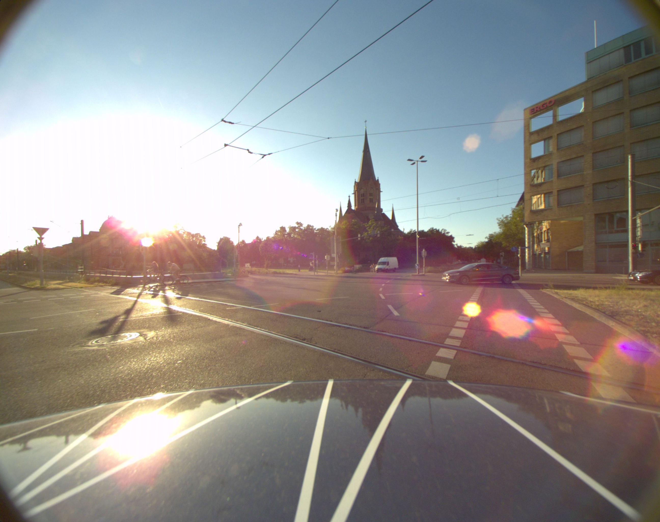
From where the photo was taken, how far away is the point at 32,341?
528 cm

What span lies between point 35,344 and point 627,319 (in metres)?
14.0

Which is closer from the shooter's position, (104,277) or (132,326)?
(132,326)

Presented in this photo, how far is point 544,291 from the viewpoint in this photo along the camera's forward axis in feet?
39.9

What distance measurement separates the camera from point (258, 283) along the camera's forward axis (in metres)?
18.9

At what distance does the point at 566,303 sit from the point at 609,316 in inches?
90.9

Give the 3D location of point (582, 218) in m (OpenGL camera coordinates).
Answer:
(31.47, 5.69, -29.08)

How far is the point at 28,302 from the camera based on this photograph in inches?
440

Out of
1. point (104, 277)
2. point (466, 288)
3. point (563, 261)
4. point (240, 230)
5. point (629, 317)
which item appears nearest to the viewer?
point (629, 317)

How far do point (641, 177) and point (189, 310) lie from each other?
42.0m

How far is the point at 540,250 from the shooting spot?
147 ft

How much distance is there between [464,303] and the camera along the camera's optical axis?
8713 millimetres

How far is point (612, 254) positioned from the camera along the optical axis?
26113 mm

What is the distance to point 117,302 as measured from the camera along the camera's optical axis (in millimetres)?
10613

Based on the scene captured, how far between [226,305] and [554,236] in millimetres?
48936

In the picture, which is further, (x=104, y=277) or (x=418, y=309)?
(x=104, y=277)

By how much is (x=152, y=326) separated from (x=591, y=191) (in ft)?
137

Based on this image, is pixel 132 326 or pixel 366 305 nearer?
pixel 132 326

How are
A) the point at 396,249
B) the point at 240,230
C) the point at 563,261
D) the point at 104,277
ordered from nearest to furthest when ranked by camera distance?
1. the point at 104,277
2. the point at 563,261
3. the point at 240,230
4. the point at 396,249

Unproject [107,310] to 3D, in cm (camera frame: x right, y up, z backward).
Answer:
(-861, -179, -892)

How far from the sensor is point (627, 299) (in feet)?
27.2

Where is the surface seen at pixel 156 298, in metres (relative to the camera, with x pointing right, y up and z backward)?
(-8.85, -1.76, -11.77)

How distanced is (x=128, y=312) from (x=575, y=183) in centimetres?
4282
